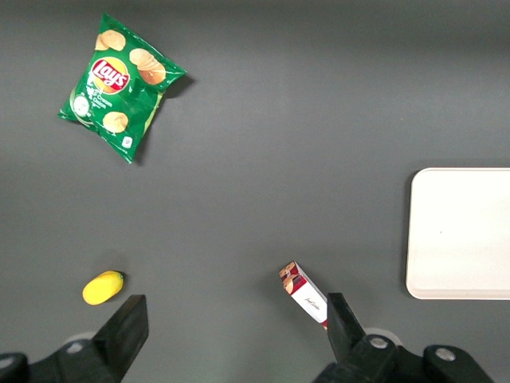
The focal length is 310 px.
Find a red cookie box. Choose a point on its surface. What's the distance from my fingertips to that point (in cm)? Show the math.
Where the fingertips would meet: pixel (234, 294), depth ≈ 16.3 cm
Red cookie box: pixel (305, 293), depth ≈ 56.3 cm
Forward = object depth - fingertip depth = 56.3 - 16.3 = 40.0 cm
Right of the fingertips ≈ 10.0 cm
Down from the fingertips ≈ 12.5 cm
Distance = √(forward² + right² + down²) = √(40.0² + 10.0² + 12.5²) = 43.1 cm
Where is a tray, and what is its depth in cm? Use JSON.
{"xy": [462, 233], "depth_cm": 61.4}
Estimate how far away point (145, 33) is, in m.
0.57
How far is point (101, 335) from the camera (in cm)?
11.4
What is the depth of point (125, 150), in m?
0.56
